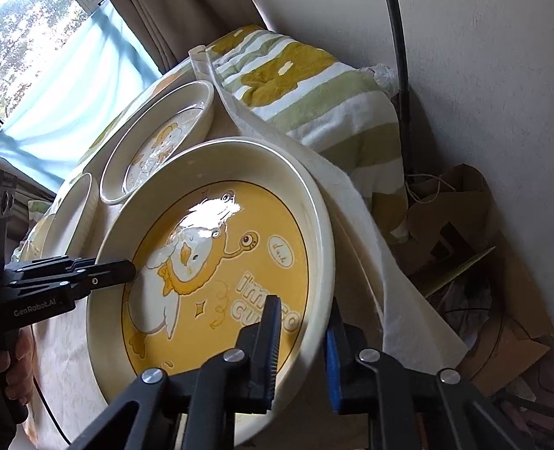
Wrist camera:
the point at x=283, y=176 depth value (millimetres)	155
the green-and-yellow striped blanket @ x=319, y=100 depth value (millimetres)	499
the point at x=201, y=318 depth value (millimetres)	160
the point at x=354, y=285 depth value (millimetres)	132
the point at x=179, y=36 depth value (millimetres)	1015
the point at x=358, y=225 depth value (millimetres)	133
